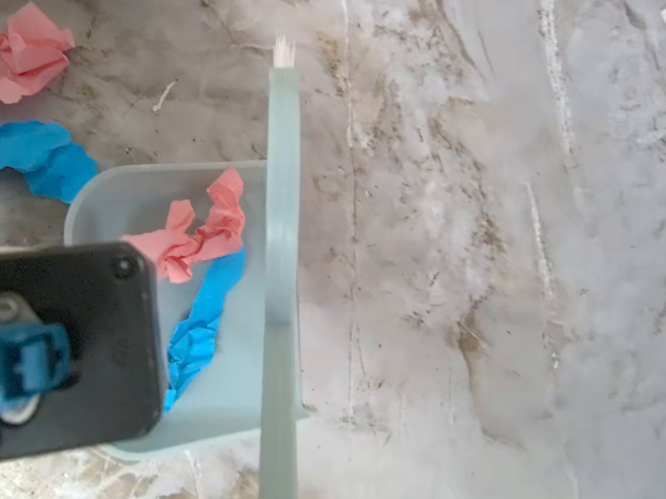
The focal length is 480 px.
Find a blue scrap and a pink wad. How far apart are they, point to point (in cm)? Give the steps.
Blue scrap: at (33, 146), depth ≈ 21.9 cm
Pink wad: at (170, 247), depth ≈ 22.2 cm
Gap in the image plane ≈ 7.5 cm
Depth gap = 22.2 − 21.9 = 0.3 cm
Total distance = √(gap in the image plane² + depth gap²) = √(7.5² + 0.3²) = 7.5 cm
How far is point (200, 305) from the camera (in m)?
0.241
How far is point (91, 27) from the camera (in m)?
0.239
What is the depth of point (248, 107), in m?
0.256
